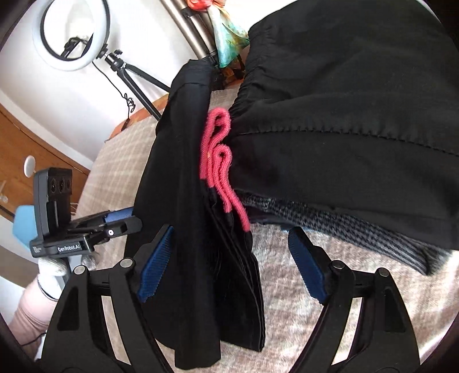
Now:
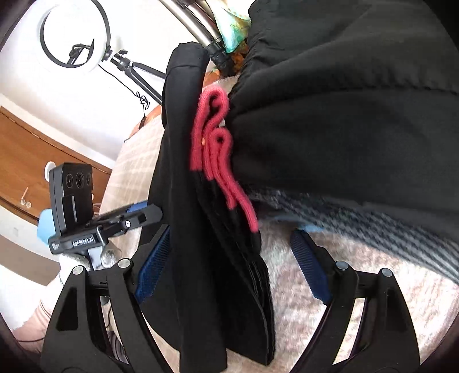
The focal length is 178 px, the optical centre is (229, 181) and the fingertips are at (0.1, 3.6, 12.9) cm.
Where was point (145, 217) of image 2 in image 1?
[126, 227]
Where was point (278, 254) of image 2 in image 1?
[262, 252]
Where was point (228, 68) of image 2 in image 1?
[219, 81]
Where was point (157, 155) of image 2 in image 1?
[145, 160]
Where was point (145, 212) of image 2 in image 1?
[126, 222]
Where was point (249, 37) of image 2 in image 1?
[245, 58]
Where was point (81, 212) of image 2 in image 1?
[62, 216]
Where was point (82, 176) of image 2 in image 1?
[64, 180]
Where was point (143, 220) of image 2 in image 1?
[125, 230]
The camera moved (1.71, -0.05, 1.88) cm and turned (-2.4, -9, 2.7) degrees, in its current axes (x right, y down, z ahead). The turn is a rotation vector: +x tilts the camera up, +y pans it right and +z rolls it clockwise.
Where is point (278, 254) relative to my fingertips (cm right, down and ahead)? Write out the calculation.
Match in image 1: (262, 252)
Lens distortion: too large to triangulate
Estimated depth ≈ 11.7 cm
Right of the camera ≈ 3.6 cm
Down from the camera ≈ 5.2 cm
From the fingertips = (right, down, depth) - fingertips = (3.6, 5.2, 11.7) - (0.1, 3.6, 12.9) = (3.5, 1.6, -1.2) cm
Between the fingers? maybe
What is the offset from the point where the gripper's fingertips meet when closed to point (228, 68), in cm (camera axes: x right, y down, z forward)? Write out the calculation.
Match in image 1: (219, 81)
Lens distortion: too large to triangulate
Estimated depth ≈ 24.3 cm
Right of the camera ≈ -0.2 cm
Down from the camera ≈ -18.2 cm
From the fingertips = (right, down, depth) - fingertips = (-0.2, -18.2, 24.3) - (0.1, 3.6, 12.9) = (-0.3, -21.8, 11.4) cm
Between the fingers? no
